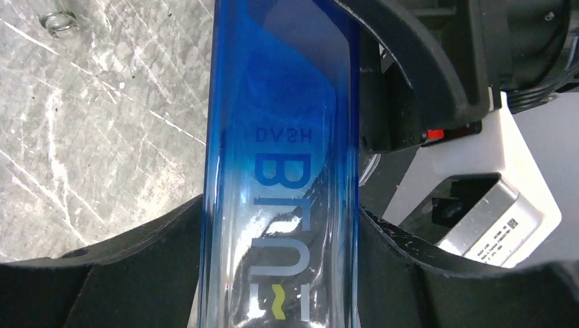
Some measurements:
pixel (261, 255) depth value = 11.7 cm
pixel (427, 237) depth value = 12.6 cm
pixel (153, 154) depth value = 36.0 cm
pixel (512, 149) depth value = 11.0 cm
pixel (491, 129) depth value = 11.3 cm
